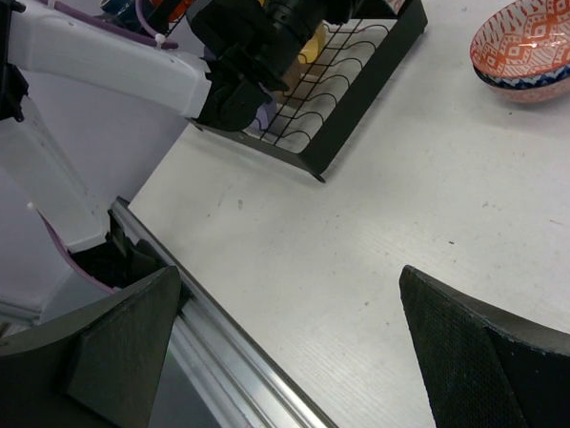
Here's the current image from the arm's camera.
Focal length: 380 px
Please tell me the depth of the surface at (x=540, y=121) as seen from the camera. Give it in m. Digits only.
0.383
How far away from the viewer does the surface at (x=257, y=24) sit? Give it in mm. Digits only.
389
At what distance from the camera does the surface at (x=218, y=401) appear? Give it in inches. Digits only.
17.4
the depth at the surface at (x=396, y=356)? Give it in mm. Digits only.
358
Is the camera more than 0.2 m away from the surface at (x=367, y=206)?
yes
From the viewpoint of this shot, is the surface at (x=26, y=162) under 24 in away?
yes
